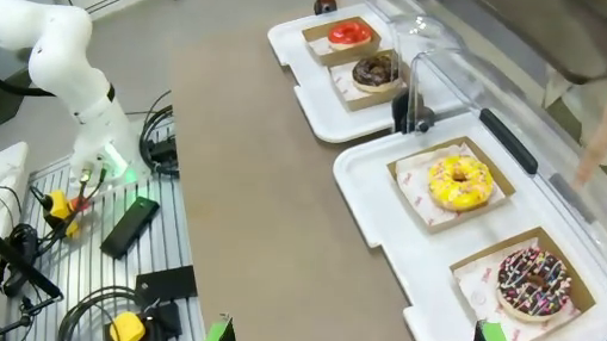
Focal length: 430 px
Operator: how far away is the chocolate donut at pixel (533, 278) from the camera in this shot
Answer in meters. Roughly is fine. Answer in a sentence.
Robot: The distance between the lens and the chocolate donut at pixel (533, 278) is 0.48 m.
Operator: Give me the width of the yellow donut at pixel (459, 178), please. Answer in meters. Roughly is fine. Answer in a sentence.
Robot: The span of the yellow donut at pixel (459, 178) from edge to edge is 0.09 m.
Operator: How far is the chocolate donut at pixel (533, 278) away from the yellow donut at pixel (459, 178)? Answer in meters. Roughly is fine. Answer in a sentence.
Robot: The Euclidean distance from the chocolate donut at pixel (533, 278) to the yellow donut at pixel (459, 178) measures 0.19 m.
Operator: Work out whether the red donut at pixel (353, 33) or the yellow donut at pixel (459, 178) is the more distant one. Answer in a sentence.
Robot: As for the red donut at pixel (353, 33) and the yellow donut at pixel (459, 178), the farther away is the red donut.
